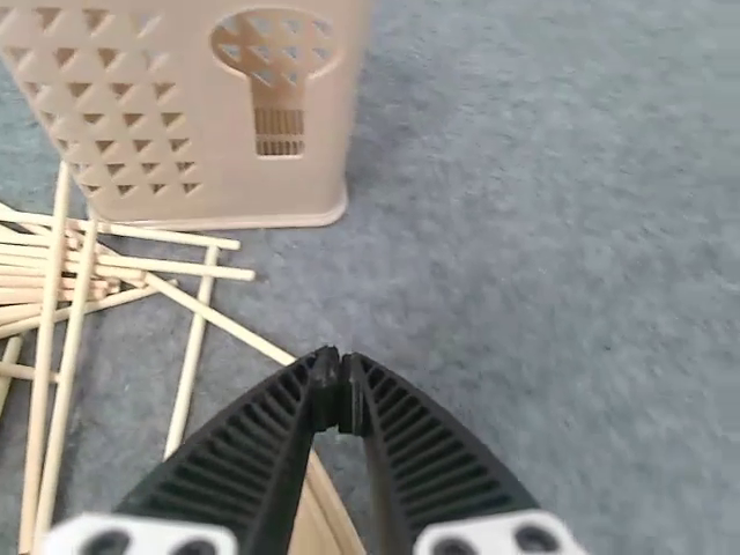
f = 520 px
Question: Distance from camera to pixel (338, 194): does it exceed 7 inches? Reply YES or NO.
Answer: YES.

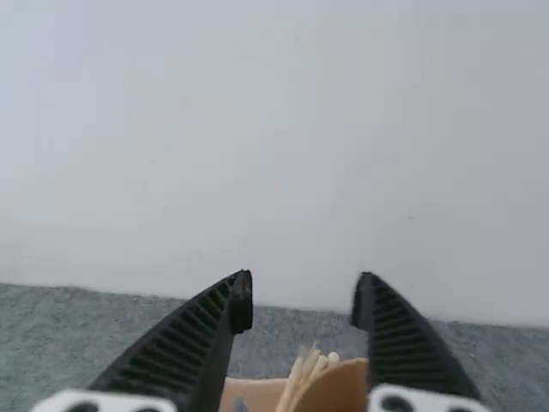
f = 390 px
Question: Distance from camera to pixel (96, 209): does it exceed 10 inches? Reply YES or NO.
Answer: YES.

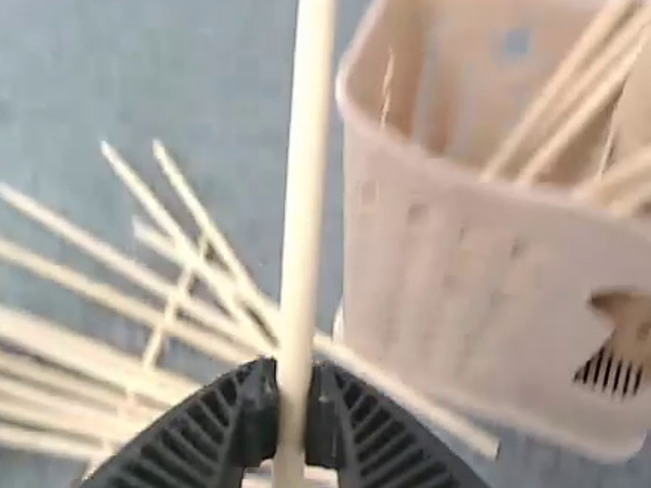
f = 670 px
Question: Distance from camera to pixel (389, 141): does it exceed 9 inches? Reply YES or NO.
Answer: NO.

